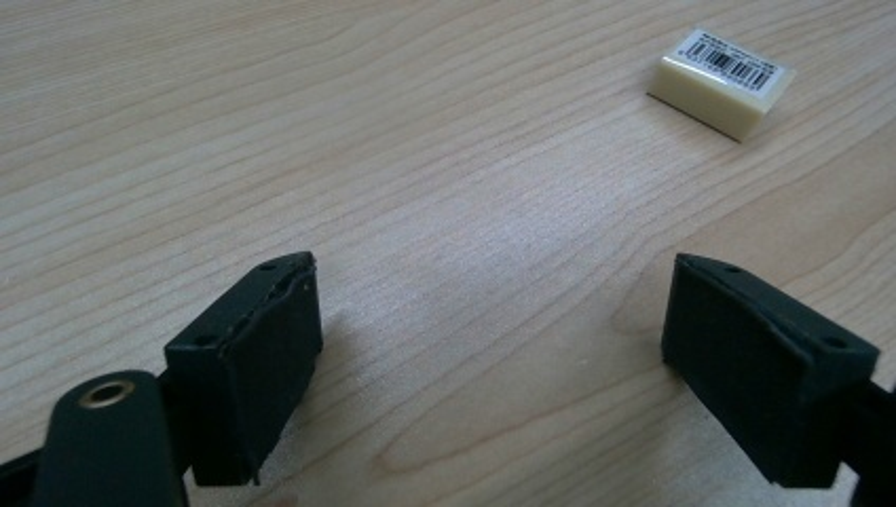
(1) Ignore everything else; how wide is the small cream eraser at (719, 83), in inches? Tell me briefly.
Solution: The real width of the small cream eraser at (719, 83) is roughly 1.2 in.
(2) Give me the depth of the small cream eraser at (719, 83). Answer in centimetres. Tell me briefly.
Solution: The range from the camera to the small cream eraser at (719, 83) is 12.7 cm.
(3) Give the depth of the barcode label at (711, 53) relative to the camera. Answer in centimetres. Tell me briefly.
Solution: The barcode label at (711, 53) sits 13.1 cm from the camera.
